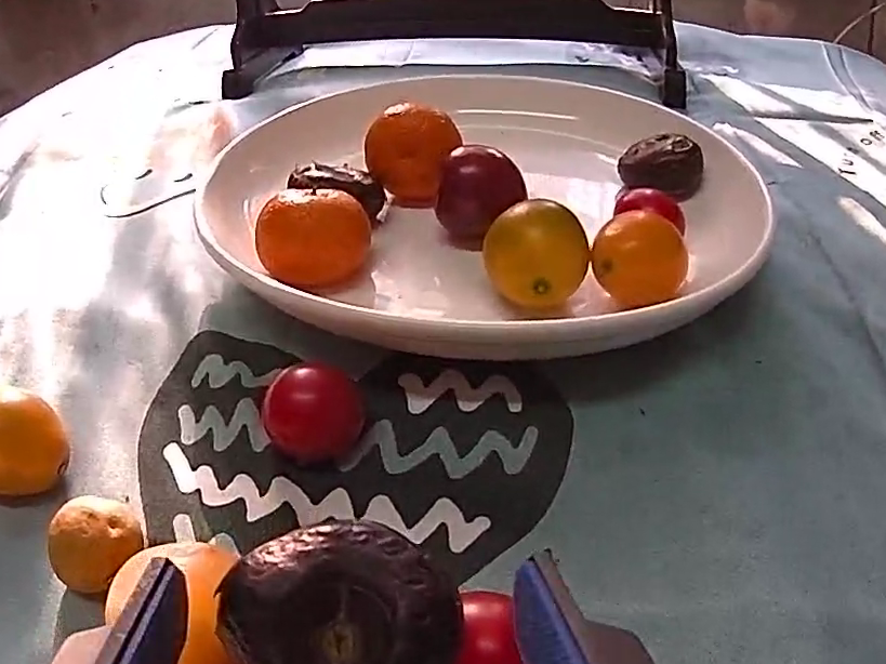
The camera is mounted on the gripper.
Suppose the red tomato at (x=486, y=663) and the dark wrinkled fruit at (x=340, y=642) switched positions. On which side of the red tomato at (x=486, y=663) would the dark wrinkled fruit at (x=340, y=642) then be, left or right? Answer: right
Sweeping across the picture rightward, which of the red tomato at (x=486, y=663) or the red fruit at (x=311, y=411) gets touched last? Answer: the red tomato
